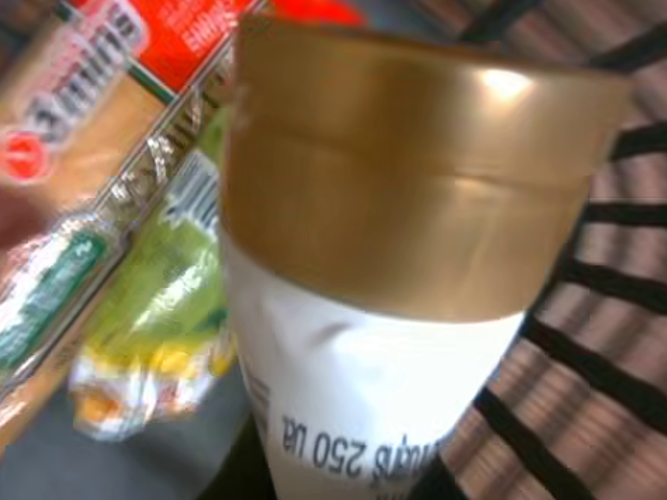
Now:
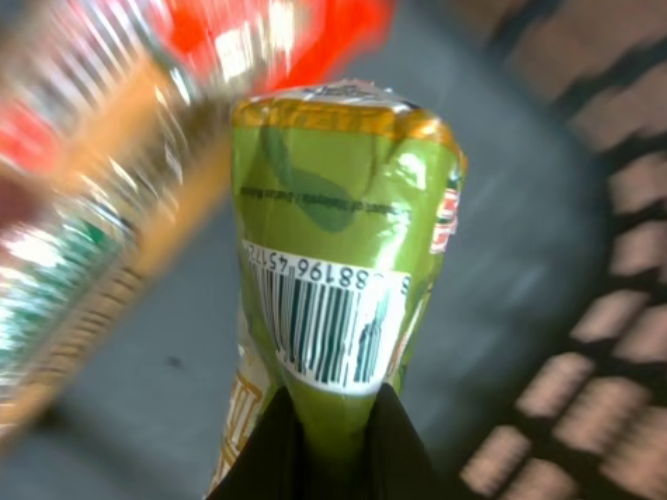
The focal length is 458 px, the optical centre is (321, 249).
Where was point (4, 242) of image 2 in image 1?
[21, 253]
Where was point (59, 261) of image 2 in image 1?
[68, 269]
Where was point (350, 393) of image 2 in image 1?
moved
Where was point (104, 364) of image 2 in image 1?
hidden
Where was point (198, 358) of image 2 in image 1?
hidden
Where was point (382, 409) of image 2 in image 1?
on the gripper
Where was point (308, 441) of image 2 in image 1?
on the gripper
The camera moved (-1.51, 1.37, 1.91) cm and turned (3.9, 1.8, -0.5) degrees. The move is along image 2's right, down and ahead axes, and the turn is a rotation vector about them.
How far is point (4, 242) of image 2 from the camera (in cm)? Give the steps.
Match in image 1: (21, 253)
Lens distortion: small
Without the rotation = (21, 253) rotated by (-3.9, -1.8, 0.5) degrees = (-1, 282)
Parallax in y = 282 - 242 = 40 px
Pixels from centre = 282 - 249 = 33 px
Depth = (focal length * move down - pixels from centre * move ahead) / parallax = (458 * 1.37 - 33 * 1.91) / 40 = (627.46 - 63.03) / 40 = 564.43 / 40 = 14.1 cm
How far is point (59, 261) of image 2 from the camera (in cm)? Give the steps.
Match in image 1: (68, 269)
Lens distortion: small
Without the rotation = (68, 269) rotated by (-3.9, -1.8, 0.5) degrees = (47, 299)
Parallax in y = 299 - 261 = 38 px
Pixels from centre = 299 - 249 = 50 px
Depth = (focal length * move down - pixels from centre * move ahead) / parallax = (458 * 1.37 - 50 * 1.91) / 38 = (627.46 - 95.5) / 38 = 531.96 / 38 = 14.0 cm
